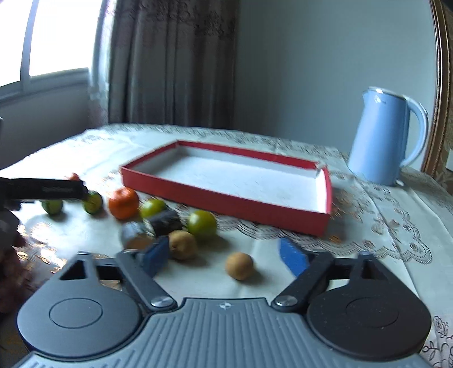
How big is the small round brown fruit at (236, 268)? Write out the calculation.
Physical span ≈ 2.6 cm
Opposite edges: (229, 276), (250, 256)
Span in pixels = √((250 − 229)² + (276 − 256)²) = 29 px
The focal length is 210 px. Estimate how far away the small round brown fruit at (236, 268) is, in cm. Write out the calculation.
Distance = focal length × physical span ÷ span in pixels = 210 × 2.6 ÷ 29 = 18.8 cm
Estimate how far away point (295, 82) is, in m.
1.066
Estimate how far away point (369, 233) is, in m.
0.249
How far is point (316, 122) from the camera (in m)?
1.078
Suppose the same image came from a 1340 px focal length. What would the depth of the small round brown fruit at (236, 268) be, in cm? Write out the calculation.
Distance = focal length × physical span ÷ span in pixels = 1340 × 2.6 ÷ 29 = 120.1 cm
